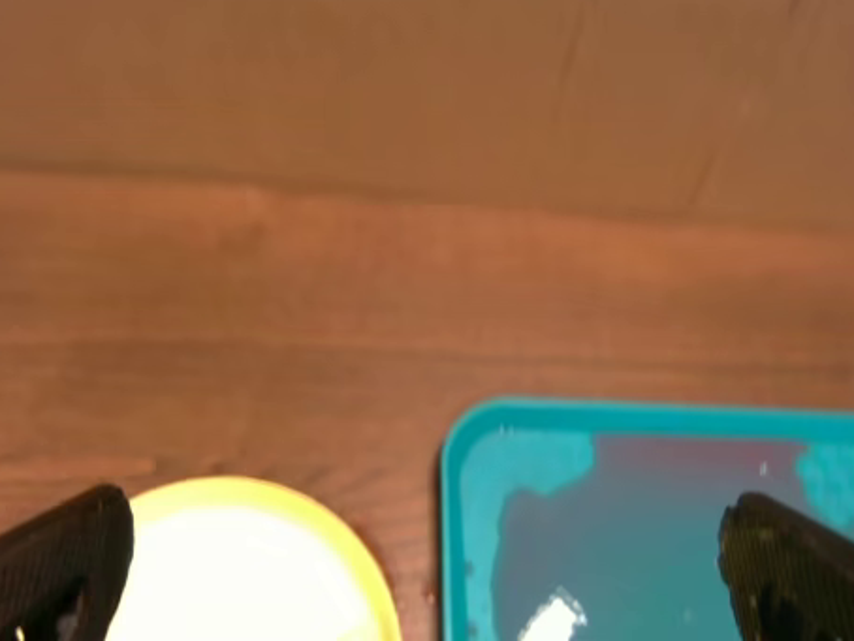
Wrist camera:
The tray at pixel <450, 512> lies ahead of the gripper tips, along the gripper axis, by 18.7 centimeters.
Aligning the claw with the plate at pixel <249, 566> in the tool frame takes 9.2 centimeters to the left and 18.5 centimeters down.
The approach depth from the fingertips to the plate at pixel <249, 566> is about 14.9 centimeters.
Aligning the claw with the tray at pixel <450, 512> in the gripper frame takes 1.2 centimeters to the right and 18.5 centimeters down.
